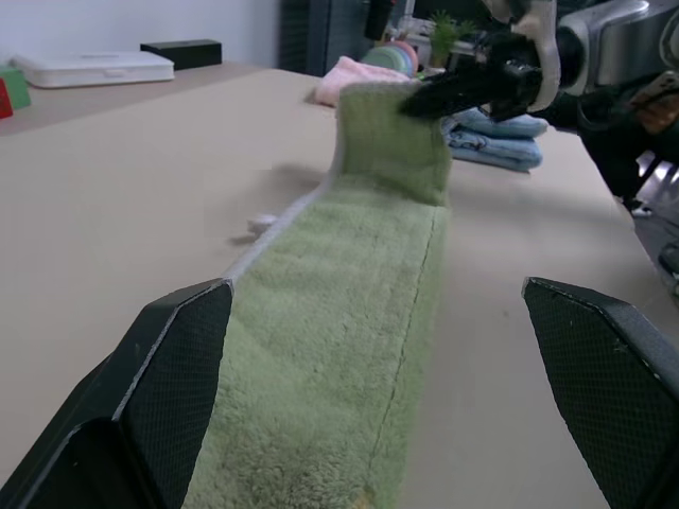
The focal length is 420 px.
Input: What's the camera depth reading for the spot at (211, 205)?
Output: 31.6 centimeters.
Input: In three-dimensional space, how far apart are the spot at (380, 459) and the spot at (601, 476)?
Output: 9.4 centimeters.
Input: The spot at (640, 284): more than 50 centimeters from the lens or not? Write 1 for yes and 0 for no.
Output: 0
